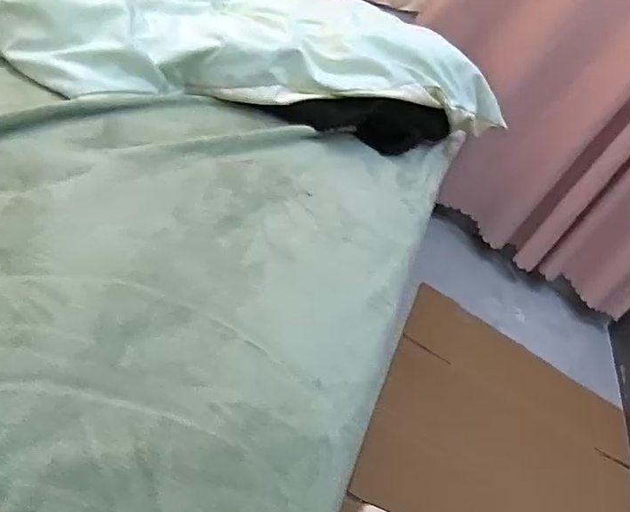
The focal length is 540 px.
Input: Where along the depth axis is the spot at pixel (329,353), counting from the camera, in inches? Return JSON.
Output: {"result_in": 13}
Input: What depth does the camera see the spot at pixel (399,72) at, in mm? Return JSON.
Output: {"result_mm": 635}
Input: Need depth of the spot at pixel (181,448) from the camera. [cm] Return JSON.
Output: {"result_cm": 24}
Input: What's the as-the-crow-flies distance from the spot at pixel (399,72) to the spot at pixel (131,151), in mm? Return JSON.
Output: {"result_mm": 350}
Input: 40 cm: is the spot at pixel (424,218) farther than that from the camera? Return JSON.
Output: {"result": true}
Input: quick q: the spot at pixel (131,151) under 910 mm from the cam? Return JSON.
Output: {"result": true}
